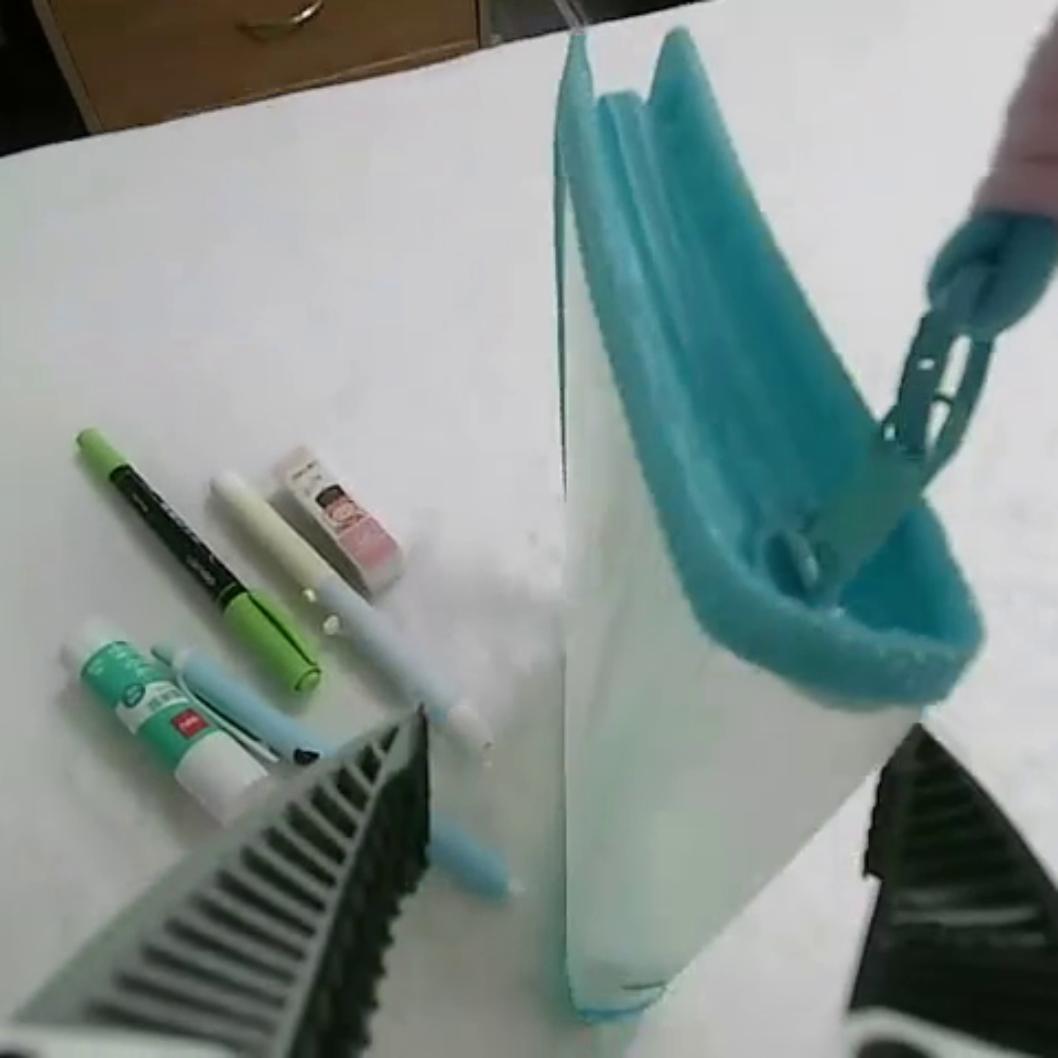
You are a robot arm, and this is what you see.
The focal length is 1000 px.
Input: In the picture, is moving to the eraser from the centre a move towards or away from the right edge?
Output: Away from
Input: Which side edge, right or left, would the blue pen seen at [247, 717] leave the frame through if it took the shortest horizontal path out?
Output: Left
